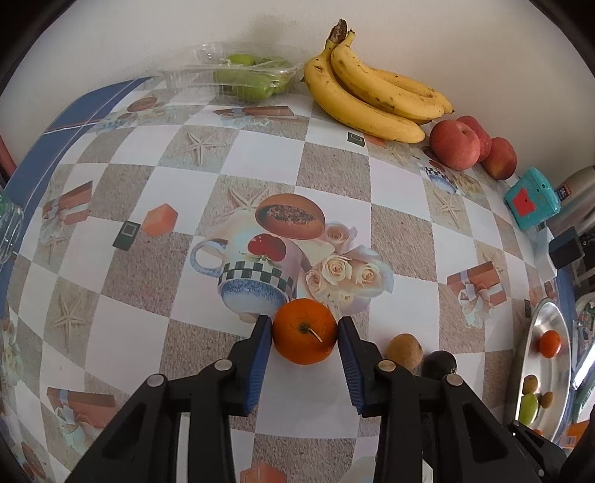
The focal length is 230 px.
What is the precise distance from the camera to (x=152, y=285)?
0.138 metres

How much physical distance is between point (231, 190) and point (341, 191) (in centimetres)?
9.4

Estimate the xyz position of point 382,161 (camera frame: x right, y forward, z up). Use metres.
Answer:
(0.091, 0.228, 0.088)

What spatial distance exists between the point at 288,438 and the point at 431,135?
0.366 meters

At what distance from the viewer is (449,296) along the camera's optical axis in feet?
0.551

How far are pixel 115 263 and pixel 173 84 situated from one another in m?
0.267

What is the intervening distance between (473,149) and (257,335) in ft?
1.066

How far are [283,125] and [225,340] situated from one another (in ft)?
0.709

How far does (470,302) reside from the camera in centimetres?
16.9

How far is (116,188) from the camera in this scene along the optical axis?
16.6 cm

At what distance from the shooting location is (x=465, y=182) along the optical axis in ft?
0.838

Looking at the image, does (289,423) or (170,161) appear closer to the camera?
(289,423)

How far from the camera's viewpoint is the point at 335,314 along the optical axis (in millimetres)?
149

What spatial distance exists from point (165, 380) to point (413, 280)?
180 millimetres

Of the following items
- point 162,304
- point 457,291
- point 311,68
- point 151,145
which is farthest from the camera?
point 311,68

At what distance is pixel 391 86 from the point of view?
8.33 inches

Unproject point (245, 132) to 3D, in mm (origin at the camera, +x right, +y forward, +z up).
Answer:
(-54, 217, 114)

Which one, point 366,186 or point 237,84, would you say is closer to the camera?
point 366,186

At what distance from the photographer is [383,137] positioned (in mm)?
247

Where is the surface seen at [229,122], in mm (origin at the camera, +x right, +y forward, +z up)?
(-75, 223, 132)

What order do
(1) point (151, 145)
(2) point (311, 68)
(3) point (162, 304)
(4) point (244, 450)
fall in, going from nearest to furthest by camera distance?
1. (4) point (244, 450)
2. (3) point (162, 304)
3. (1) point (151, 145)
4. (2) point (311, 68)

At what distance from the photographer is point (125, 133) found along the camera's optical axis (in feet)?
0.652

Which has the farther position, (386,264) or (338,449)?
(386,264)
